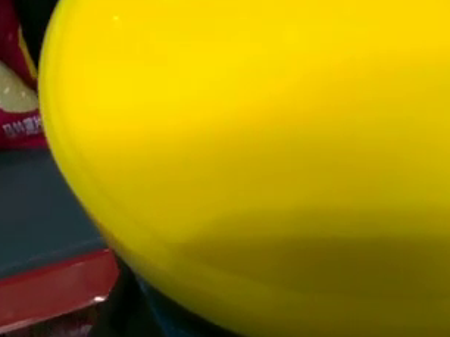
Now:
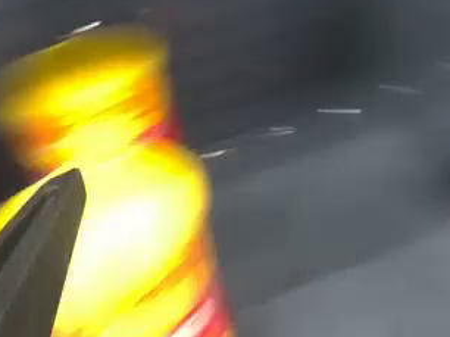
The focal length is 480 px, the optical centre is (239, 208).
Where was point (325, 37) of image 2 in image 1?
out of view
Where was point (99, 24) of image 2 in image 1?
out of view
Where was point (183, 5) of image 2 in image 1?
out of view
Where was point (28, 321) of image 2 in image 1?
on the gripper
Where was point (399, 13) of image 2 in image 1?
out of view
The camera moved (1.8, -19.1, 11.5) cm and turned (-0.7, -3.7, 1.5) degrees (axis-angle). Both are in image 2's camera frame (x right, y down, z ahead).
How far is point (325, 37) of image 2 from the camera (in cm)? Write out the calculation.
In image 1: out of view, so can't triangulate
Depth by eye ≈ 42.4 cm
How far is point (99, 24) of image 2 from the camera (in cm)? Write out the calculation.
In image 1: out of view, so can't triangulate
Depth by eye ≈ 36.7 cm
